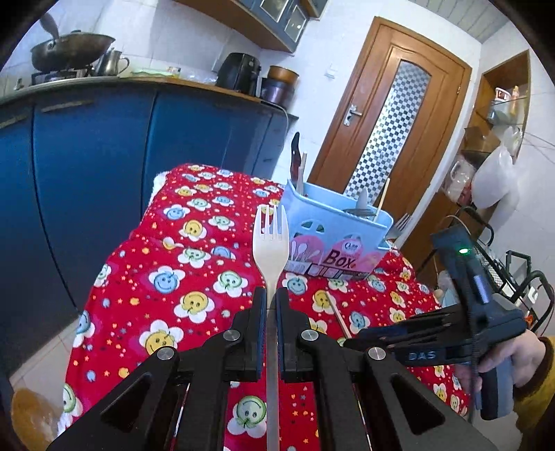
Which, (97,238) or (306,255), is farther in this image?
(97,238)

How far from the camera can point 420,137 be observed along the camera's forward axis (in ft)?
3.801

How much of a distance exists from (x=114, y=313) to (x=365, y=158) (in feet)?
5.431

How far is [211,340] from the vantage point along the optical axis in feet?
0.245

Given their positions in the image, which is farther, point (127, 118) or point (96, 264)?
point (96, 264)

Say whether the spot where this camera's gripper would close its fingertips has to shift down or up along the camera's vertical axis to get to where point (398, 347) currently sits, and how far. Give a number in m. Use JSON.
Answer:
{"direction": "down", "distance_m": 0.045}

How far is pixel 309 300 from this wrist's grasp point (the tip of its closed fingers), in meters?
0.143

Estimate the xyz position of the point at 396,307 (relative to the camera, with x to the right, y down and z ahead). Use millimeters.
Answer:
(202, 114, 296)

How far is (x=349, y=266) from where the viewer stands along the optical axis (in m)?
0.306

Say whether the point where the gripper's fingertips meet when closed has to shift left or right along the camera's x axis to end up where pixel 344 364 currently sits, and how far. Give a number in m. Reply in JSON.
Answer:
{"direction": "right", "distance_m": 0.025}

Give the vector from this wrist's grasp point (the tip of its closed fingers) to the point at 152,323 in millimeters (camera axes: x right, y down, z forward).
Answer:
(-109, 43, 31)

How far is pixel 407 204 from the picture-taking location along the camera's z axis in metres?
1.397

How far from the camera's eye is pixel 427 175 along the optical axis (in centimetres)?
124.3

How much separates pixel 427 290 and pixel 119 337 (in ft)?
1.763

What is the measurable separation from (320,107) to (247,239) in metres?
1.489

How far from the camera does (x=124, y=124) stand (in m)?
0.427

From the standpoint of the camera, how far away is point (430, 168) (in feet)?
3.982

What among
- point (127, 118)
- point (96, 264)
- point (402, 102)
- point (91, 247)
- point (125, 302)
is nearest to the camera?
point (125, 302)

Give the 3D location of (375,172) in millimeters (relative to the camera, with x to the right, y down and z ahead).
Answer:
(772, -485, 1424)

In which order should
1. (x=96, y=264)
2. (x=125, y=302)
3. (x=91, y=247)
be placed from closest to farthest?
(x=125, y=302) < (x=91, y=247) < (x=96, y=264)

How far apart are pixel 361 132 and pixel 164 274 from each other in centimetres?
158.7

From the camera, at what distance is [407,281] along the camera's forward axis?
1.283 ft

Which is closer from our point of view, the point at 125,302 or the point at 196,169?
the point at 125,302

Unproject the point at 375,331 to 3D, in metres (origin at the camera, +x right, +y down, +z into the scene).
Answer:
(0.111, 0.102, 0.199)

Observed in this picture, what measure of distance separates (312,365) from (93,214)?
27.67 inches

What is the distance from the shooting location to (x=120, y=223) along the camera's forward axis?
610mm

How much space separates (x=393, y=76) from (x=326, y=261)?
1635mm
